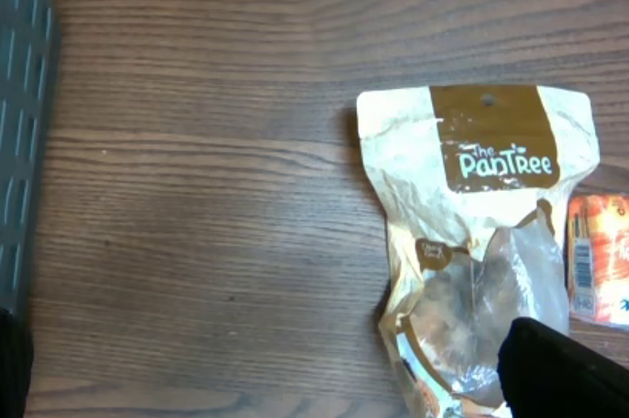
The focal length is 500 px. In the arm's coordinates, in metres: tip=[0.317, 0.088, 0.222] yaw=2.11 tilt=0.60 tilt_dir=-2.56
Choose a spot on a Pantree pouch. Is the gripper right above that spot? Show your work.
Pantree pouch: at (479, 152)
Where the gripper would land: (269, 266)
Error right in the image ≈ 0.118 m
Error up in the image ≈ 0.067 m
Image right, in the arm's axes = (cos(yaw), sin(yaw)) = (cos(2.11), sin(2.11)) = (-0.513, 0.858)
Image up, in the arm's axes = (-sin(yaw), cos(yaw)) = (-0.858, -0.513)
Move = error right × image right + error up × image up = 0.118 × (-0.513, 0.858) + 0.067 × (-0.858, -0.513) = (-0.118, 0.067) m
Goal = tip + move = (0.317, 0.088) + (-0.118, 0.067) = (0.199, 0.155) m
Length of the move = √((-0.118)² + 0.067²) = 0.136 m
Lined up (within 0.02 m)? 0.136 ≥ 0.02, so no
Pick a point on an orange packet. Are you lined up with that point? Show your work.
Orange packet: at (625, 258)
Where the gripper would land: (269, 266)
Error right in the image ≈ 0.209 m
Error up in the image ≈ 0.008 m
Image right, in the arm's axes = (cos(yaw), sin(yaw)) = (cos(2.11), sin(2.11)) = (-0.513, 0.858)
Image up, in the arm's axes = (-sin(yaw), cos(yaw)) = (-0.858, -0.513)
Move = error right × image right + error up × image up = 0.209 × (-0.513, 0.858) + 0.008 × (-0.858, -0.513) = (-0.114, 0.175) m
Goal = tip + move = (0.317, 0.088) + (-0.114, 0.175) = (0.203, 0.263) m
Length of the move = √((-0.114)² + 0.175²) = 0.209 m
Lined up (within 0.02 m)? 0.209 ≥ 0.02, so no
